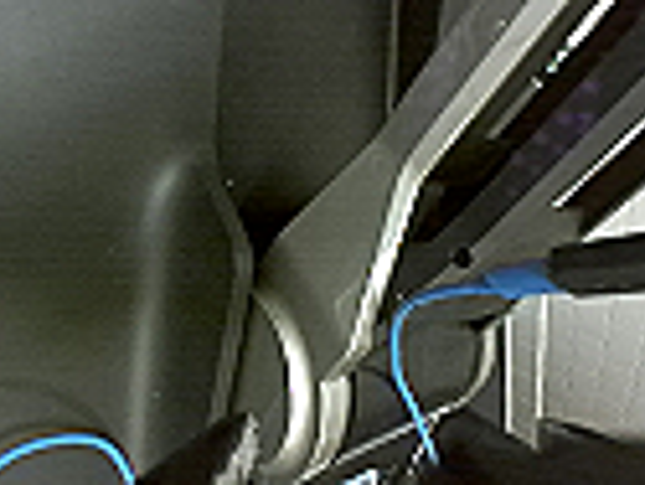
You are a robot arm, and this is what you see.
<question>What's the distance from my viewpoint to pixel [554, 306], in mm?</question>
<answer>About 1276 mm</answer>
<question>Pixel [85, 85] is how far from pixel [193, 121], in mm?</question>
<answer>About 55 mm</answer>
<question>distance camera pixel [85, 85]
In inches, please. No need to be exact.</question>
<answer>About 8 in</answer>
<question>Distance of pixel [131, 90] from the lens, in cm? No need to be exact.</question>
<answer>About 22 cm</answer>
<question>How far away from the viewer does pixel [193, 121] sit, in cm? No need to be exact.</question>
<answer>About 24 cm</answer>
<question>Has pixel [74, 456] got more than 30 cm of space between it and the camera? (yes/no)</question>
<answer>No</answer>
